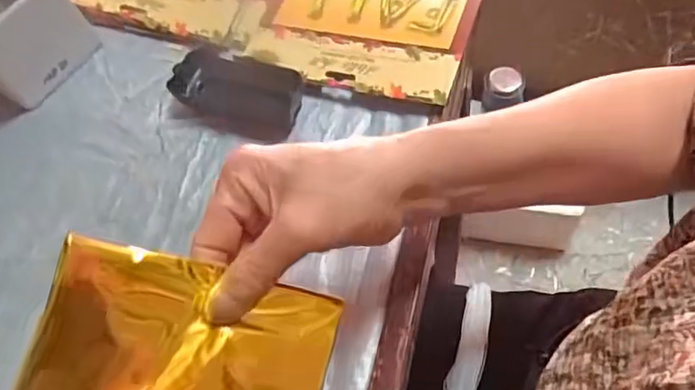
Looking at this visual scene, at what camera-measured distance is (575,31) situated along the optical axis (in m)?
0.969

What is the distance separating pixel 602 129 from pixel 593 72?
78.2 centimetres

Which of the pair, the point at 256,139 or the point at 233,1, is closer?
the point at 256,139

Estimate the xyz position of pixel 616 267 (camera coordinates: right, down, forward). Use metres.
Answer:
(0.556, 0.149, 1.104)

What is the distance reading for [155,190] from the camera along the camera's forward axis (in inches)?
19.22

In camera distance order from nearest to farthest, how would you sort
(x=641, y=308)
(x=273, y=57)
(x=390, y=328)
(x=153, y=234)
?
1. (x=641, y=308)
2. (x=390, y=328)
3. (x=153, y=234)
4. (x=273, y=57)

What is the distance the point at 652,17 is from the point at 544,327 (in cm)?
59.7

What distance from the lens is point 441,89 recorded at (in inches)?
17.94

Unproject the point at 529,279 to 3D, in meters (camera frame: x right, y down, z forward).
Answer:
(0.379, 0.176, 1.128)

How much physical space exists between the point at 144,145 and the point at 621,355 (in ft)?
1.336

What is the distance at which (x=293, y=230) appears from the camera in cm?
27.9

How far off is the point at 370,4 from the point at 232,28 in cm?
12.9

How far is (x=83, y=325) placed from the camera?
0.870ft

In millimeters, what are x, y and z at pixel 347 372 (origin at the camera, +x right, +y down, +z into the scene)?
(1, 121, 382)

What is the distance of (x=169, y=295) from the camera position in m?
0.287

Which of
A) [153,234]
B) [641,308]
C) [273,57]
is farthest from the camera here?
[273,57]

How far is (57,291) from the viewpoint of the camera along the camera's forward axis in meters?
0.263

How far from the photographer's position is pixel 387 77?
0.473m

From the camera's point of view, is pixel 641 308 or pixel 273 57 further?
pixel 273 57

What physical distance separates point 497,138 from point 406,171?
0.061 metres

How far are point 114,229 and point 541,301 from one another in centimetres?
41.4

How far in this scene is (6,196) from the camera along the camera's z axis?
1.632 ft

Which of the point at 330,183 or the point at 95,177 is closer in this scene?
the point at 330,183
